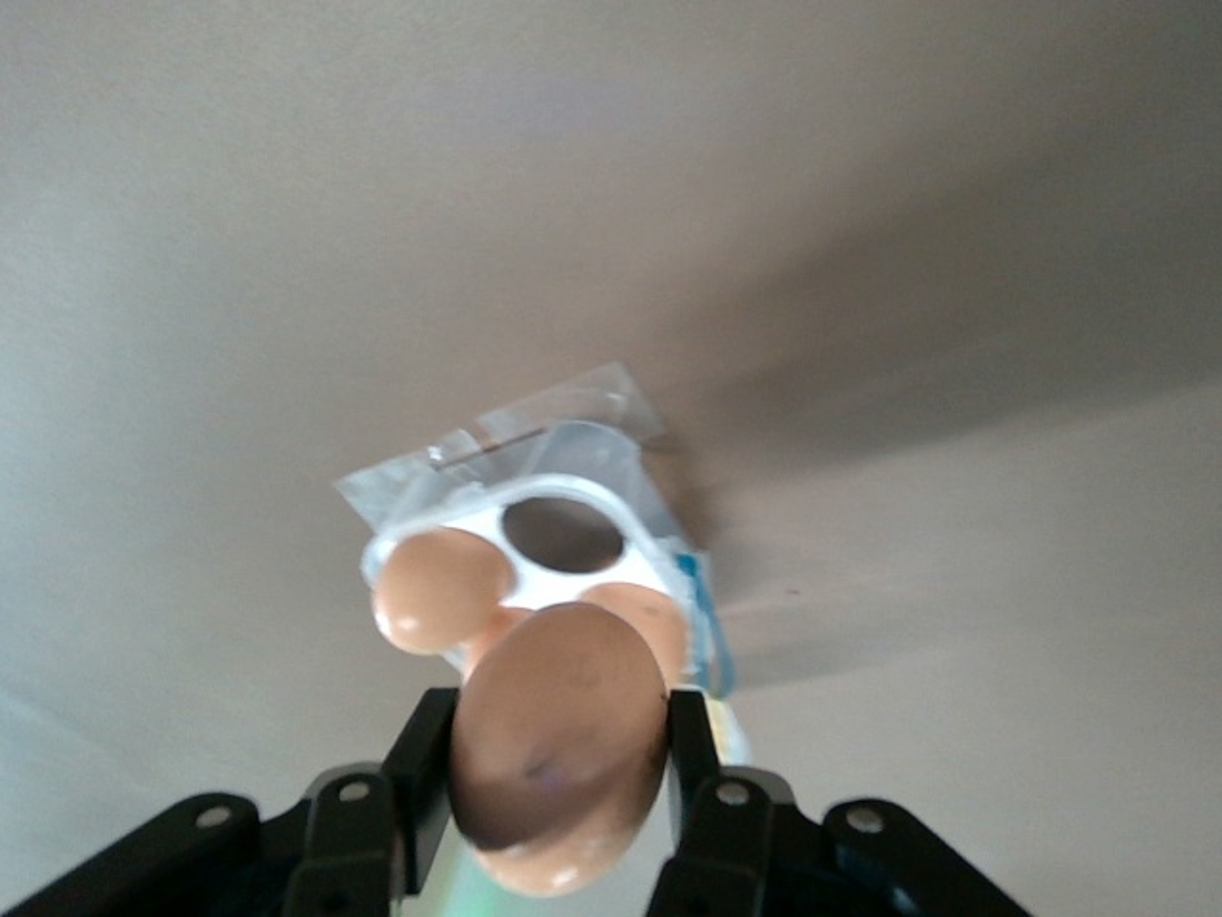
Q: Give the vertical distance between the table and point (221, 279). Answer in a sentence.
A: Its height is 0 millimeters.
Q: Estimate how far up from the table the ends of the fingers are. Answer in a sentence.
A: I'd estimate 107 millimeters.
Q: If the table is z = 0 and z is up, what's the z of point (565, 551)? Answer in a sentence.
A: It's 27 millimeters up.
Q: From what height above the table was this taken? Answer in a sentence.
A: It's 188 millimeters up.
